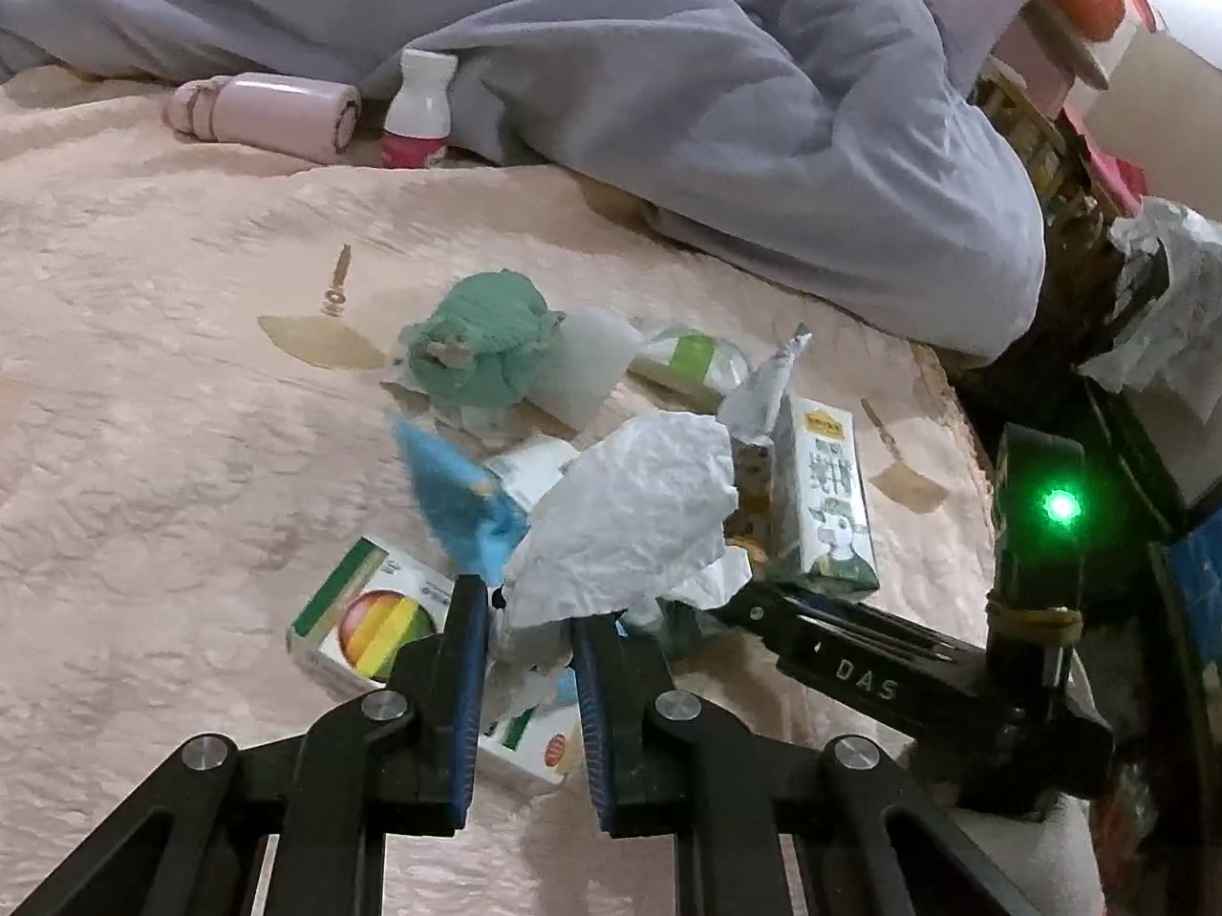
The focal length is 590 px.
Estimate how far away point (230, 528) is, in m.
0.22
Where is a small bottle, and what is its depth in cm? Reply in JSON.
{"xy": [420, 117], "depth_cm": 36.6}
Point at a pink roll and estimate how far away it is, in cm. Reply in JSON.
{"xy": [268, 117], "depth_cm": 35.4}
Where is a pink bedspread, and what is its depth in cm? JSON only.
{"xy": [56, 500], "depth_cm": 19.3}
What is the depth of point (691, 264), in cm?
41.2
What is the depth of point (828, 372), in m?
0.40
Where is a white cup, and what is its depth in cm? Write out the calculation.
Pixel: (584, 365)
Endpoints: (546, 414), (612, 314)
Size in pixels = √((612 - 546)² + (414 - 314)²) = 120 px
True size ≈ 6.1 cm
Distance = focal length · true size / size in pixels = 590 · 6.1 / 120 = 30.0 cm
